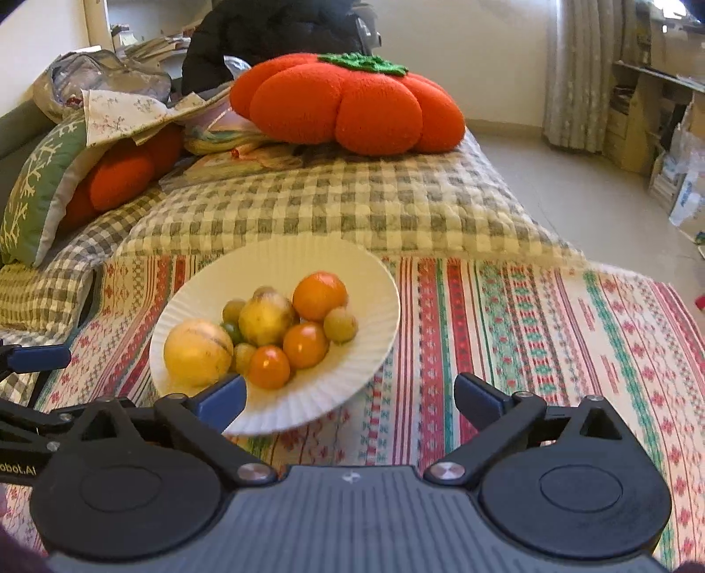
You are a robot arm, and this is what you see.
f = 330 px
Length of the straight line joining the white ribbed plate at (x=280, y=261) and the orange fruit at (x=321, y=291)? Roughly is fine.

~9 cm.

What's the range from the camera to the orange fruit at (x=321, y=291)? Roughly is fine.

~26 cm.

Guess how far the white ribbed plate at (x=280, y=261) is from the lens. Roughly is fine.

~33 cm.

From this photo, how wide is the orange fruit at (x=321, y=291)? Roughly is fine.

~4 cm.

